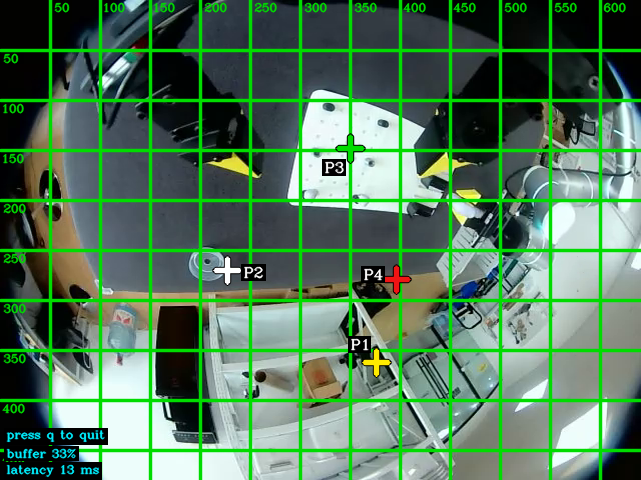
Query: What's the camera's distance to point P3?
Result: 0.9 ft
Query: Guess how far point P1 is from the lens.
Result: 9.9 ft
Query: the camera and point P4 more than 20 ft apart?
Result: no
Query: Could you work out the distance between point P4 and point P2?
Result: 6.5 ft
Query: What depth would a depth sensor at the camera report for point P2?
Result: 1.1 ft
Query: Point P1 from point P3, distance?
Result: 11.4 ft
